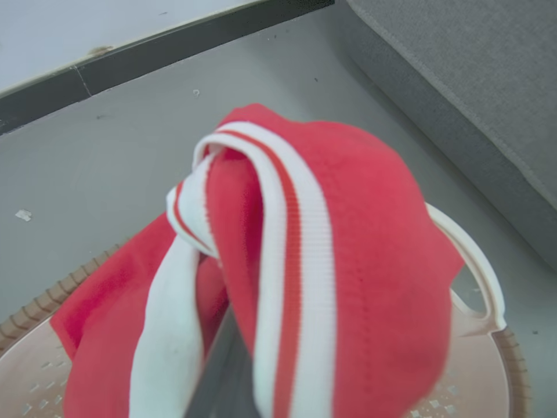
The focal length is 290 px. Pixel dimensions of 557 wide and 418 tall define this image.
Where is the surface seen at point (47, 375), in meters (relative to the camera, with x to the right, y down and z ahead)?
(-0.140, 0.101, 0.169)

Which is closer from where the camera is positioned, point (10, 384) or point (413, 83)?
point (10, 384)

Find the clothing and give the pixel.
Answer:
[367, 262]

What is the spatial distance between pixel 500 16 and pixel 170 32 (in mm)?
365

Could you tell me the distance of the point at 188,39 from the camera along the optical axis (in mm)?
379

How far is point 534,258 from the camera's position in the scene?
1.244 feet

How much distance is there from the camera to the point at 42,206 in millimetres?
286

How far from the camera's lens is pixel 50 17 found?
26.6 centimetres

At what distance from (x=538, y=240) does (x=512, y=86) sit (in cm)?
19.0

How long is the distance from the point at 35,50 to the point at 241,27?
0.264m

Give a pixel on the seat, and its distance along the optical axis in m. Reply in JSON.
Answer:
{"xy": [524, 116], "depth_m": 0.243}

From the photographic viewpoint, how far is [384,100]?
425mm

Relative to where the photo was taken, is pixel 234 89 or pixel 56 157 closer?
pixel 56 157

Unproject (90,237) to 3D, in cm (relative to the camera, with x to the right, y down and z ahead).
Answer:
(-19.0, 2.8, 28.6)

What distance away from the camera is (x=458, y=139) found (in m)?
0.321

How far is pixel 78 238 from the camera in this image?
0.930 feet

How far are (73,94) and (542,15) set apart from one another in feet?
1.565

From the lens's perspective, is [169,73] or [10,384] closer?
[10,384]

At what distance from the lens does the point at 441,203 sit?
378 millimetres

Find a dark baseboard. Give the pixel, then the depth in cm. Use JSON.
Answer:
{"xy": [60, 87], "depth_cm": 32.5}
